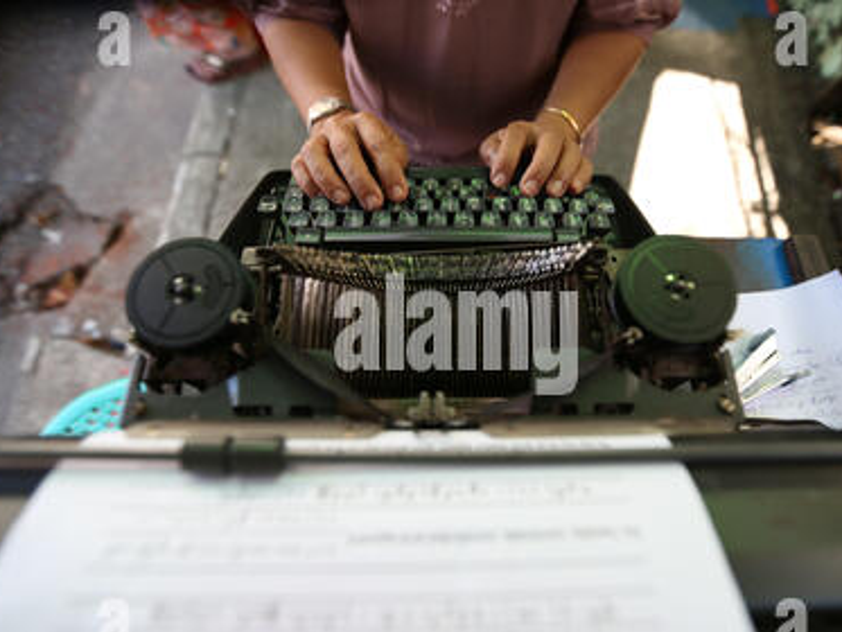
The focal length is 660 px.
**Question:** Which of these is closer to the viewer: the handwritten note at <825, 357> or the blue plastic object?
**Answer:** The handwritten note.

